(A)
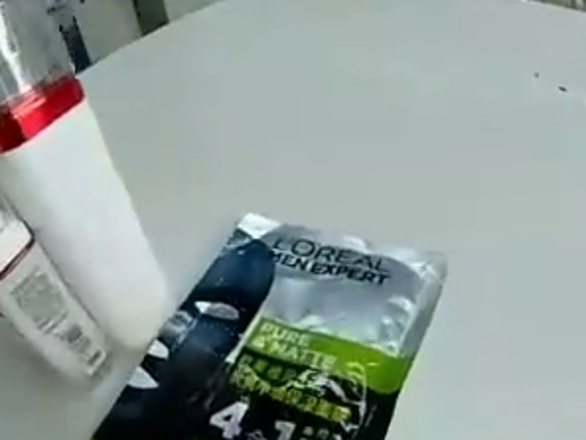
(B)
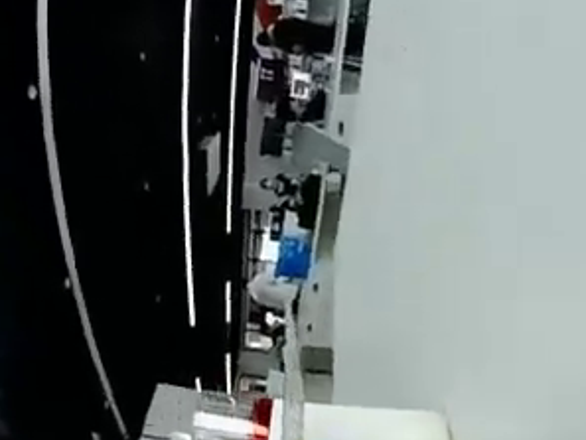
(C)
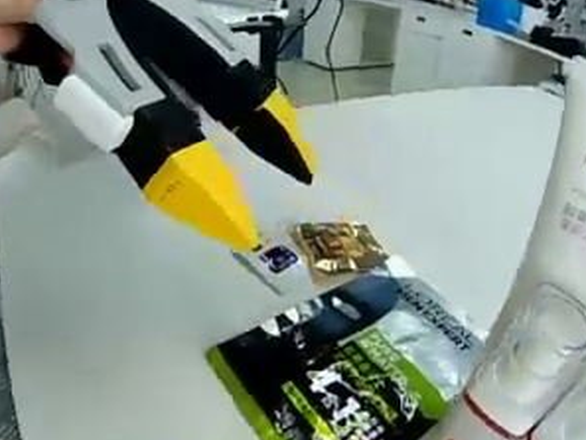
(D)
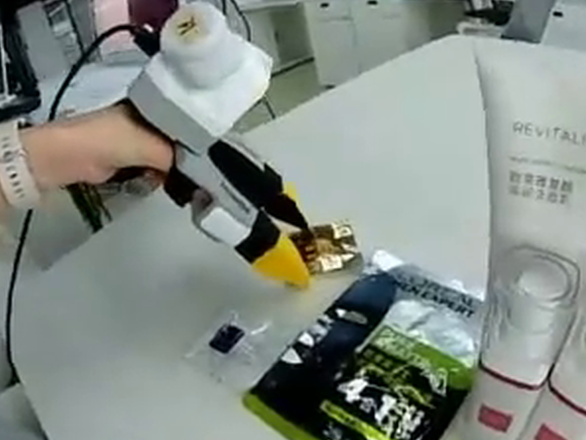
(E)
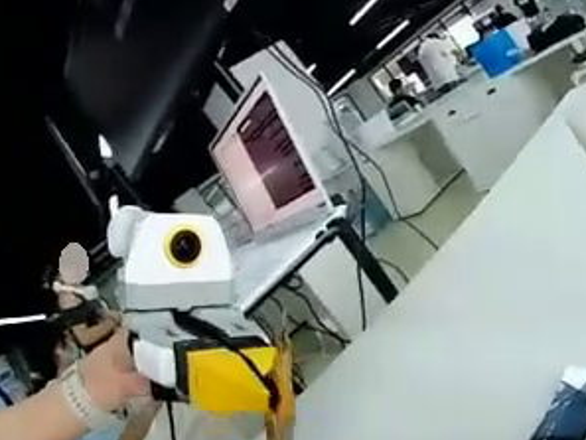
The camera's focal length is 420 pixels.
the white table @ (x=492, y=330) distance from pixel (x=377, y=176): 141.0 in
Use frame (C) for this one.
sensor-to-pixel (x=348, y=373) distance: 8.7 in
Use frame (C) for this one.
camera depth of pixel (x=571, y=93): 4.0 in
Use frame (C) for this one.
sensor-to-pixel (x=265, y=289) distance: 11.0 in
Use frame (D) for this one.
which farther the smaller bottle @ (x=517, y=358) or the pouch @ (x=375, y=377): the pouch
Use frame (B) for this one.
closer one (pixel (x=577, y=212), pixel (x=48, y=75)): pixel (x=577, y=212)
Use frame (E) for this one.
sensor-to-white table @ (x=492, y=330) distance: 13.2 in
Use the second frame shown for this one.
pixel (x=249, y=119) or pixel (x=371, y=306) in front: pixel (x=371, y=306)
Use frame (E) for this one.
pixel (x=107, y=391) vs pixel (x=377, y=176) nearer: pixel (x=107, y=391)
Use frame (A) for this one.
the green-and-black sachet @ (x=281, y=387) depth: 6.3 in
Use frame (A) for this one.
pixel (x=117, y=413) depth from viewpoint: 6.3 in
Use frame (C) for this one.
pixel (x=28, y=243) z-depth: 12.3 in
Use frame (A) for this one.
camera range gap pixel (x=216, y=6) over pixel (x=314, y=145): 21.8 in
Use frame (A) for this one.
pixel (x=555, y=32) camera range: 20.9 in
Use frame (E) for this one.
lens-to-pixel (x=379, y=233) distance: 153.6 in
